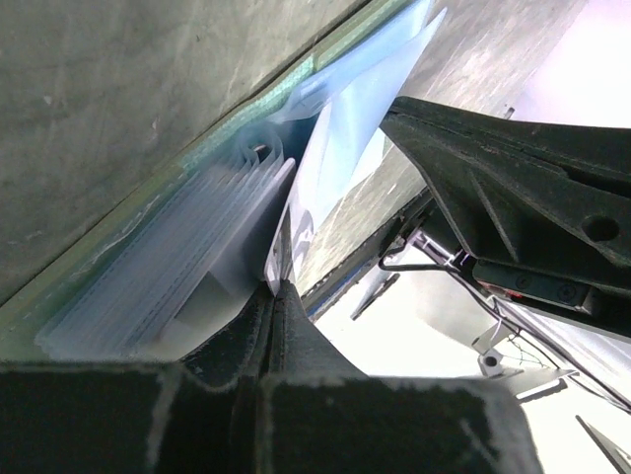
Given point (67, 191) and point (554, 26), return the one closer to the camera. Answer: point (67, 191)
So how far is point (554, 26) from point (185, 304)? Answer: about 488 mm
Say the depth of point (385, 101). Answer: about 146 mm
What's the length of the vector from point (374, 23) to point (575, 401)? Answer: about 1036 mm
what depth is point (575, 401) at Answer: about 915 mm
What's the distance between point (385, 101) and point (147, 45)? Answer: about 93 mm
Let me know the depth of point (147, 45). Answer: about 70 mm
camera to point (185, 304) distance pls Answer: about 103 mm
